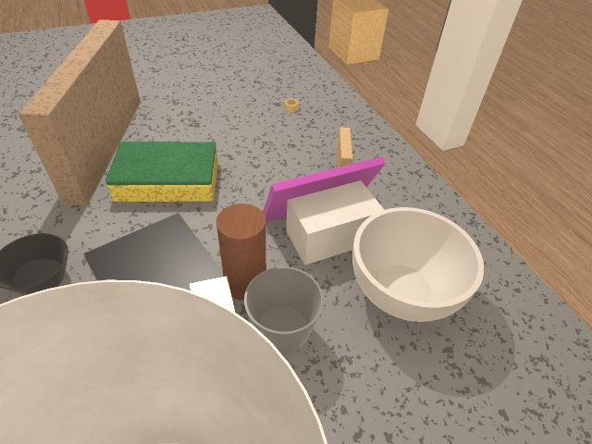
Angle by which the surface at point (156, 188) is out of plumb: 1 degree
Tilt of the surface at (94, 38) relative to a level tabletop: 0 degrees
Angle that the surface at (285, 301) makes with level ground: 79 degrees
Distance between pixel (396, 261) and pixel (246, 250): 15.7 cm
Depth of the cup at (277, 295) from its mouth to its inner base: 4.6 cm
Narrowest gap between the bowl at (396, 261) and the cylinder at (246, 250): 7.4 cm
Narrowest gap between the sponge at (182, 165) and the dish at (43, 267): 7.6 cm
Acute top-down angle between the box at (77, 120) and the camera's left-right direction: 89 degrees
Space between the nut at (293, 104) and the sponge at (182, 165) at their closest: 14.5 cm
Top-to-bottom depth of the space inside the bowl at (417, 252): 5.0 cm
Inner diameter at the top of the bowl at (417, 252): 9.8 cm
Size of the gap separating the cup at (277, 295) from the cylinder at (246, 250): 1.1 cm
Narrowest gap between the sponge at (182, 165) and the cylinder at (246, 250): 9.6 cm
